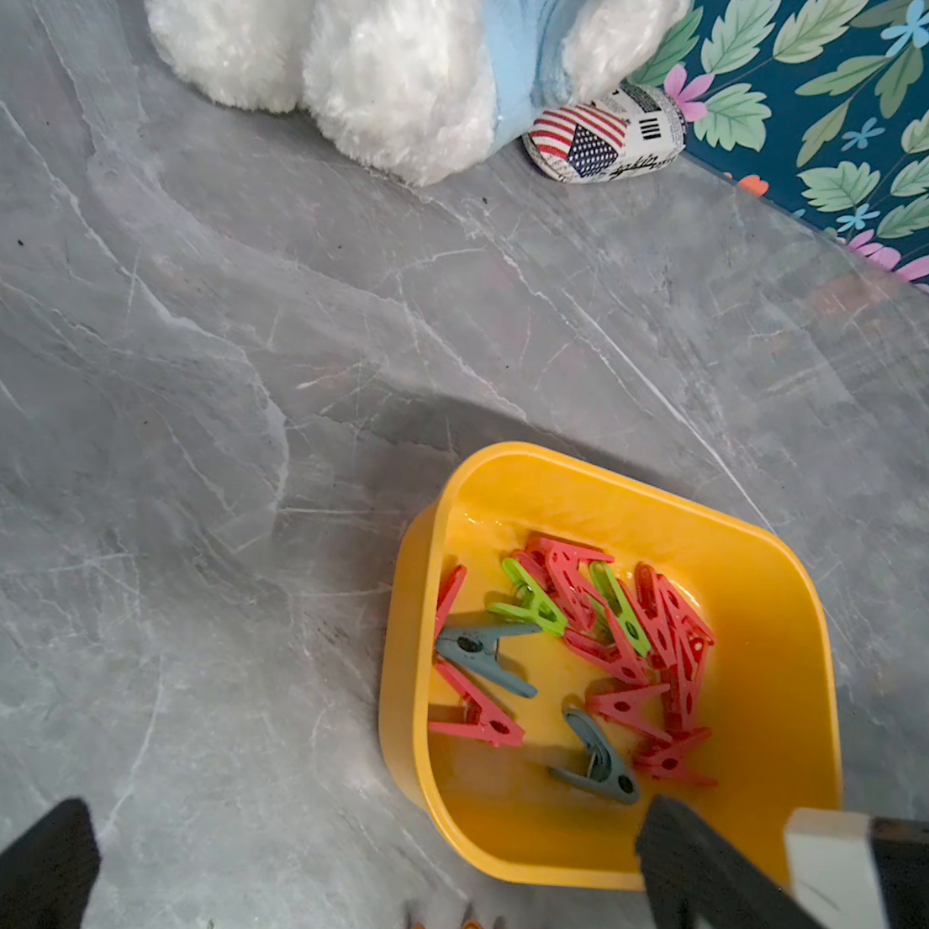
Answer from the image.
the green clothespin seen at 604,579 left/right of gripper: Right
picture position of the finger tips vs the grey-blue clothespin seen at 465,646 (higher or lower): Lower
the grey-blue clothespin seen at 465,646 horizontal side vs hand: Right
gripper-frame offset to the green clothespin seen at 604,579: Right: 13.0 cm / down: 9.4 cm / forward: 21.2 cm
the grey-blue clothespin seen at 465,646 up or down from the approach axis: Down
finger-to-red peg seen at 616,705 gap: 25.5 cm
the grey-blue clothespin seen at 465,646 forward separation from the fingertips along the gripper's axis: 16.2 cm
